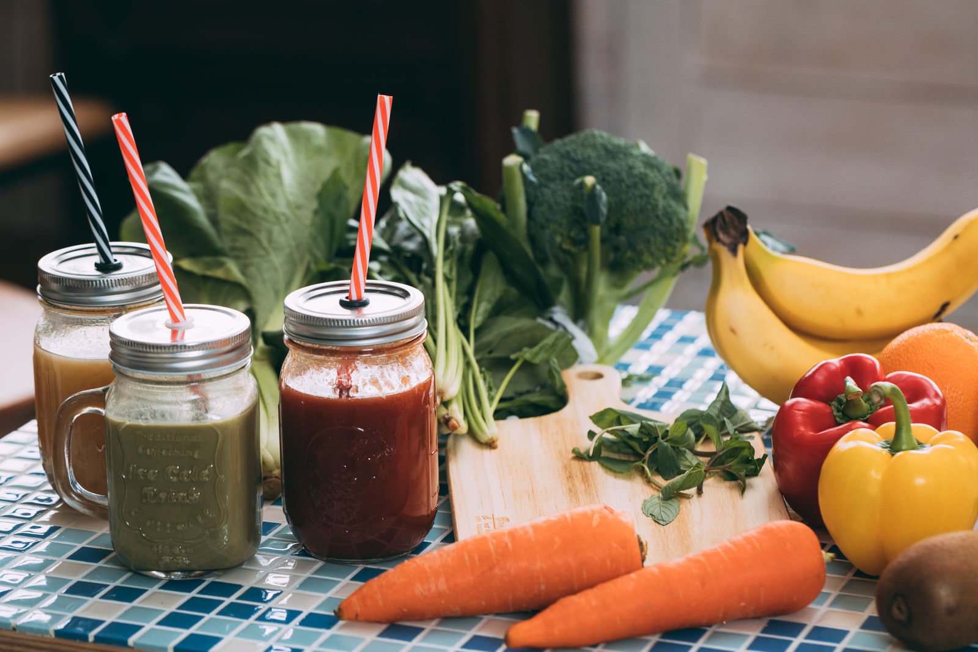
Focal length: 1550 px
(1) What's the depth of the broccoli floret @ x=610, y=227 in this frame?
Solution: about 42.5 inches
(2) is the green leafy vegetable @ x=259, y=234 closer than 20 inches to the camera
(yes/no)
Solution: no
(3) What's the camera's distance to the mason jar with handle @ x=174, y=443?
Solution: about 29.7 inches
